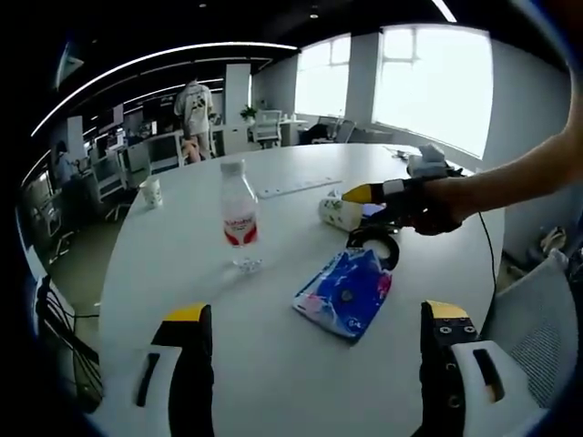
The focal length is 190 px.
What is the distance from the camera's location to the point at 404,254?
1.141ft

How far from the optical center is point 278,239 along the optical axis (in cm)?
37.0

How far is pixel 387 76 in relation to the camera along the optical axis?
2.027 m

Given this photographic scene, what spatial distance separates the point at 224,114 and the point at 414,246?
5716 mm

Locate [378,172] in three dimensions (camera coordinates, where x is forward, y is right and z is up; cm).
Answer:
(77.7, 29.8, 22.4)

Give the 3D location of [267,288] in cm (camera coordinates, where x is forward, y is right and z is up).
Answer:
(27.3, -6.3, -9.6)

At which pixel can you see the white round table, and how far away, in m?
(182, 273), 0.275 m

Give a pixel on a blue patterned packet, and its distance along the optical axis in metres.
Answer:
(346, 291), 0.245 metres

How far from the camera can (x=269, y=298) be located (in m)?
0.259

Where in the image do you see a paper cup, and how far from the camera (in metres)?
(151, 191), 0.425 metres

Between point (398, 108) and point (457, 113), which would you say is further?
point (398, 108)

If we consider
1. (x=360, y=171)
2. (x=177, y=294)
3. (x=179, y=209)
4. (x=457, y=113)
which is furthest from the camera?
(x=457, y=113)

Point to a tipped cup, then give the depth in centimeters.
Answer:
(339, 211), 37.9 centimeters

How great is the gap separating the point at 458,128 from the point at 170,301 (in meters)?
2.713

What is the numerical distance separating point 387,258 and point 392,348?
0.173 metres

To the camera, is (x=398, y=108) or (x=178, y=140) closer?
(x=178, y=140)

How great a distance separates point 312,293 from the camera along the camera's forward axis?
26.1cm

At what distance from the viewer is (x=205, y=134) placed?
204.1 centimetres

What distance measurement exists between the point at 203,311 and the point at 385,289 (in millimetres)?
257

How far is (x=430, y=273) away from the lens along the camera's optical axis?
0.303 m

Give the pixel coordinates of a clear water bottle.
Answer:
(240, 215)

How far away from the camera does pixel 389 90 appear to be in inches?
83.30
